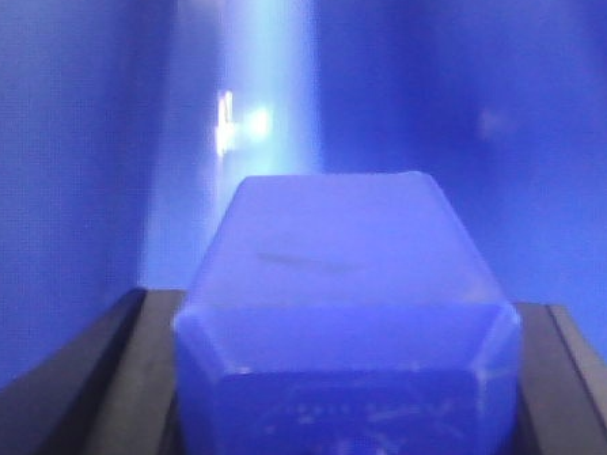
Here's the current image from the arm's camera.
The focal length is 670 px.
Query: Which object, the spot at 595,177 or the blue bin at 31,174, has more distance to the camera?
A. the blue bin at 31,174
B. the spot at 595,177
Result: B.
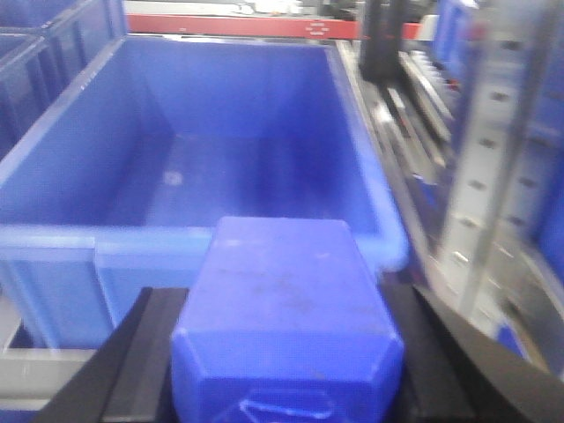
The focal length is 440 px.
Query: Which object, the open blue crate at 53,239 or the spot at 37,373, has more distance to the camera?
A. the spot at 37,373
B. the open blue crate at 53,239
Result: A.
